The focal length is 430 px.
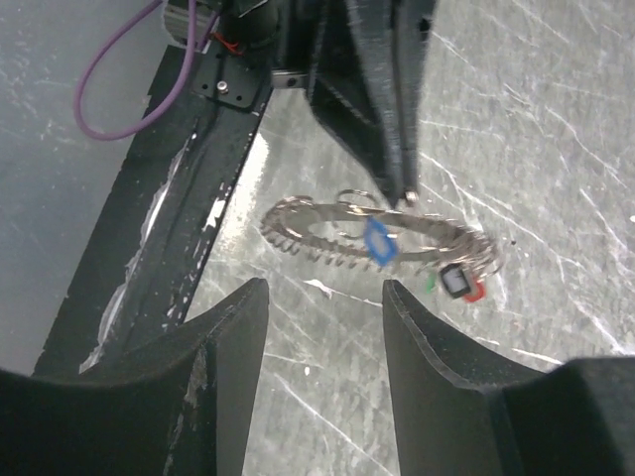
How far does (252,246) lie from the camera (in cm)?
45.7

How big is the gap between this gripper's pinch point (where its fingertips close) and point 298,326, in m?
0.30

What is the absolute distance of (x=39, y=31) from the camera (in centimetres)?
49.7

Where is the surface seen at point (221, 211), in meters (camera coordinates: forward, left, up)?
(0.463, 0.101, 0.028)

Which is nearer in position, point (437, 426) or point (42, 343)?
point (437, 426)

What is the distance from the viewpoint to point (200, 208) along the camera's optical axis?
0.46 meters

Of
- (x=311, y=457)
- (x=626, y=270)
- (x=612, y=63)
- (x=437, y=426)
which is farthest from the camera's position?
(x=612, y=63)

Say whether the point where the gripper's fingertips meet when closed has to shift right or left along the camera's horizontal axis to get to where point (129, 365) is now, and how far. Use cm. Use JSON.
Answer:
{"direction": "left", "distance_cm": 3.5}

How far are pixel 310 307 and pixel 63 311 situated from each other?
9.64 inches

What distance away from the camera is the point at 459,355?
8.0 centimetres

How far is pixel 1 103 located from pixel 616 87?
0.70m

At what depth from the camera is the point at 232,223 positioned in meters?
0.46

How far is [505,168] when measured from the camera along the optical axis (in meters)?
0.47

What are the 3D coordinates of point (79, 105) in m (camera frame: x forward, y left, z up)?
(0.480, 0.259, 0.145)

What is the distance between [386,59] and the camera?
0.19m

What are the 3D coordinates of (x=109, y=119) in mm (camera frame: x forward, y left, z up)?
(477, 225, 129)

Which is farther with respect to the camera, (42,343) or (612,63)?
(612,63)

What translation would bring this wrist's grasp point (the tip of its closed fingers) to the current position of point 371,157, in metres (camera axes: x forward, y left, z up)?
(0.067, -0.026, 0.059)

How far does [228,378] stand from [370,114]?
0.15 m

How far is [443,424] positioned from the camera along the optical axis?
0.06 m

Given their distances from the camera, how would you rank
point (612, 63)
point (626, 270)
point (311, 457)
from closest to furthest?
point (311, 457), point (626, 270), point (612, 63)

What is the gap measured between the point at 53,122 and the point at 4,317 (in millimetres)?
209

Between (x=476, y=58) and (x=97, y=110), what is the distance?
0.43m

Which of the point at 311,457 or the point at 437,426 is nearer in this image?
the point at 437,426

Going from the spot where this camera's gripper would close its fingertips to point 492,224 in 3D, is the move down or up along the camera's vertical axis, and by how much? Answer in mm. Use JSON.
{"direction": "up", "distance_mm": 33}

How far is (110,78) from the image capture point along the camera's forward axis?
1.594ft

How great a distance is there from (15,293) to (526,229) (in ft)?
1.76
